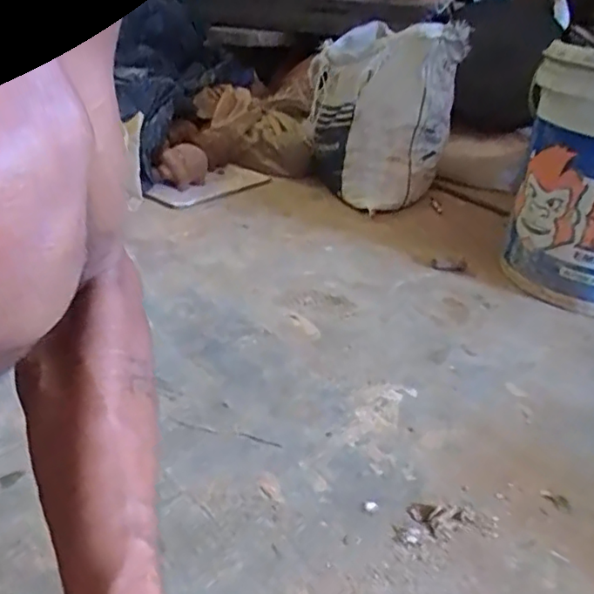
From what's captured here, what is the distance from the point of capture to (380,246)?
1061 millimetres

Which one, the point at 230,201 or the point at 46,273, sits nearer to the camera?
the point at 46,273

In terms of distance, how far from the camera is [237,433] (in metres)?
0.598

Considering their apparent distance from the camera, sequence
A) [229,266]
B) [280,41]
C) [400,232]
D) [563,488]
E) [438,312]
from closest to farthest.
[563,488] < [438,312] < [229,266] < [400,232] < [280,41]

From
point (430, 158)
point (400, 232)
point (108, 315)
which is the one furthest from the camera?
point (430, 158)

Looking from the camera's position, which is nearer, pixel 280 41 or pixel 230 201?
pixel 230 201

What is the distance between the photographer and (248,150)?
1.348 meters

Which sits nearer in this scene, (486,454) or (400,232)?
(486,454)

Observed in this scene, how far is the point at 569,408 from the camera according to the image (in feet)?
2.286

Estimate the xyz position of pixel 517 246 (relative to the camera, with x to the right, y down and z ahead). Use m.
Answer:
(0.369, -0.085, 0.973)

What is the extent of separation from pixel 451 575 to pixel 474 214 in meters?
0.934

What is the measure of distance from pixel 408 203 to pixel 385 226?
132 mm

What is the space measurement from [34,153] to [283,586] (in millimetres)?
395

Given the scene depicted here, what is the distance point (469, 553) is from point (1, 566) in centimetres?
37.9

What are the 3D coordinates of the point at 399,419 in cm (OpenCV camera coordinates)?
(11.4, 13.6, 64.8)

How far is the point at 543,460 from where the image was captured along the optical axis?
60.8cm

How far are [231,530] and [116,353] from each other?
0.237 metres

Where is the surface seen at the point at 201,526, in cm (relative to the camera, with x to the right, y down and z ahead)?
(-8.1, 19.4, 49.3)

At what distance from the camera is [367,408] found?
0.656 metres

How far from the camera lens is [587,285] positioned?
0.895 metres

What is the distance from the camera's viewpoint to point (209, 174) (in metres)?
1.253

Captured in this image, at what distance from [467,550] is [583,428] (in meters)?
0.255

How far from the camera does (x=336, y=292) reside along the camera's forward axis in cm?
88.6
